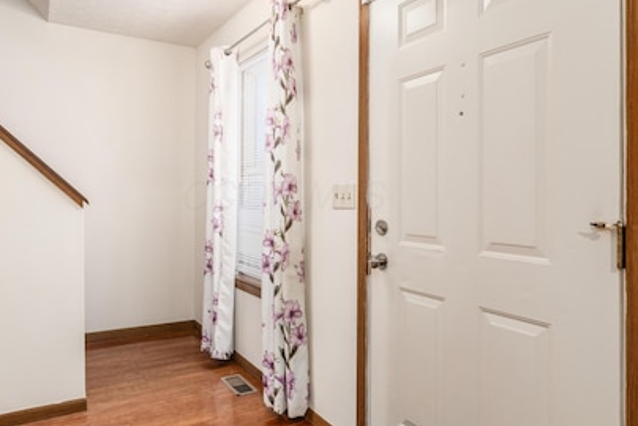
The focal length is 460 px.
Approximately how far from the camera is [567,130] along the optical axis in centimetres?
123

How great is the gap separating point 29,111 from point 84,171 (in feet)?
1.85

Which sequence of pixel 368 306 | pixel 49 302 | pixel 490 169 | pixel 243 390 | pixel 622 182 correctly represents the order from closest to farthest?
pixel 622 182
pixel 490 169
pixel 368 306
pixel 49 302
pixel 243 390

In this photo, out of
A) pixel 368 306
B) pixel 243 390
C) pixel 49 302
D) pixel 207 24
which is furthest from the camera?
pixel 207 24

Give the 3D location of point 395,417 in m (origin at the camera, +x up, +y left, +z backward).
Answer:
(-0.78, -0.29, -1.81)

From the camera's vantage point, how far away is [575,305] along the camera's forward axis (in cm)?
124

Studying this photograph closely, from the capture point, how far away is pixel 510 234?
1.39 meters

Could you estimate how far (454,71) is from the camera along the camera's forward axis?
1519mm

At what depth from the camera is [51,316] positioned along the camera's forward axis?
2.26 meters

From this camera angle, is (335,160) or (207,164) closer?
(335,160)

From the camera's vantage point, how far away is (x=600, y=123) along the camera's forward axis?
1163 mm

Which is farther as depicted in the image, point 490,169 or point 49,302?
point 49,302

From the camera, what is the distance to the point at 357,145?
1946 millimetres

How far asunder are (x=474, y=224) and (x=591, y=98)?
48 centimetres

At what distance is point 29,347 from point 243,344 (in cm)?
125

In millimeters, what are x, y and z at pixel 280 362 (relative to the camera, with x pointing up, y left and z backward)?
(-740, 201, -2297)

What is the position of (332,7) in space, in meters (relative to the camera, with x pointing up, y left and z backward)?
(0.96, -0.06, -2.08)

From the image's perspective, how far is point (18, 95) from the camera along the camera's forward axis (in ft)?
10.1

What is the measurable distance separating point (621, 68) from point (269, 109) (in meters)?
1.62

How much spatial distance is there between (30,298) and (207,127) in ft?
5.88

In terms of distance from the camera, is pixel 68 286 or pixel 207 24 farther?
pixel 207 24

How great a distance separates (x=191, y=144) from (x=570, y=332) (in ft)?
10.6

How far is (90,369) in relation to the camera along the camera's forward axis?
290 cm
